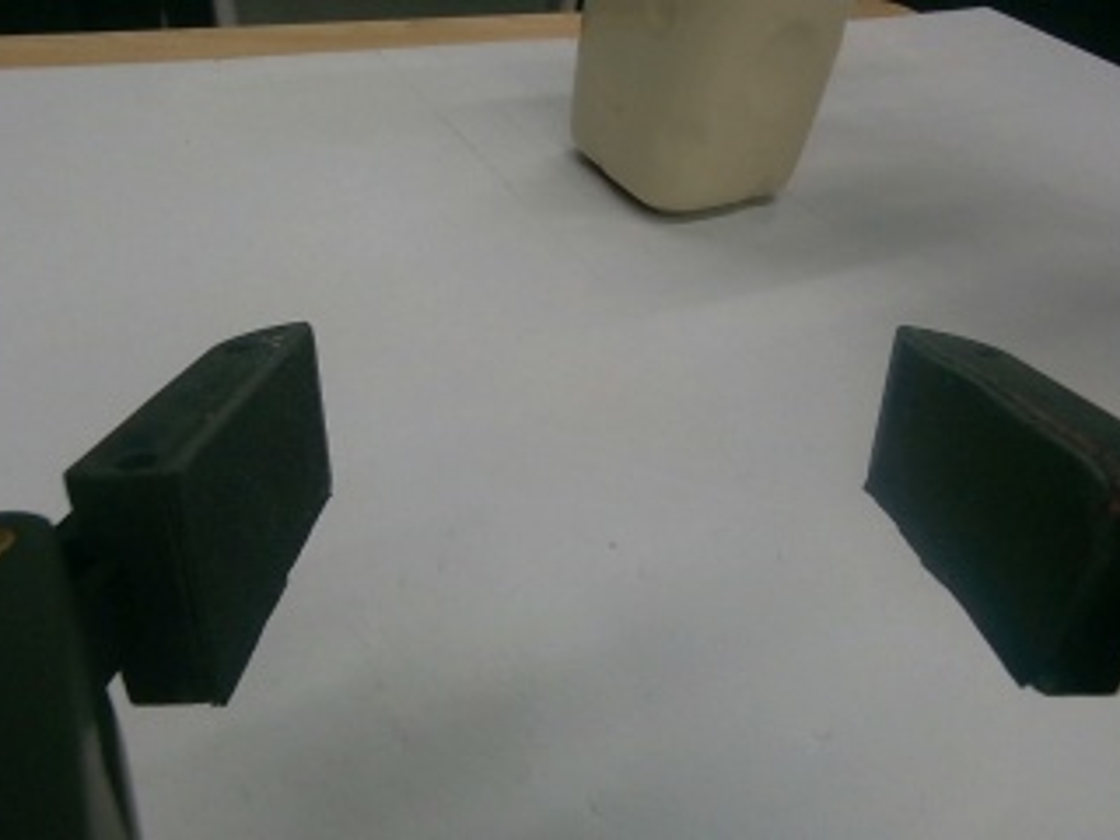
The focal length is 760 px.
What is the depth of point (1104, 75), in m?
0.55
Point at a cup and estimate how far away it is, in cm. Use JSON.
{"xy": [708, 106], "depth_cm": 27.3}
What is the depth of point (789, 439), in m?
0.23
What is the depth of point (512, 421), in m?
0.21
